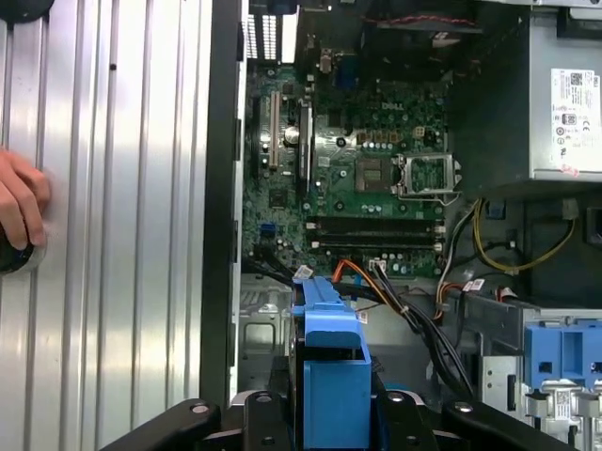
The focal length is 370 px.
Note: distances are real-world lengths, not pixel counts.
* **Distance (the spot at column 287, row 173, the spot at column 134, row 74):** 22.3 cm
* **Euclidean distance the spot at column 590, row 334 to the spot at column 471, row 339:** 16.8 cm
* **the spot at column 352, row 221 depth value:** 43.0 cm
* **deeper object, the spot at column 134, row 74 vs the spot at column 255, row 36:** the spot at column 134, row 74
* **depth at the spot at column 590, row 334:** 29.0 cm
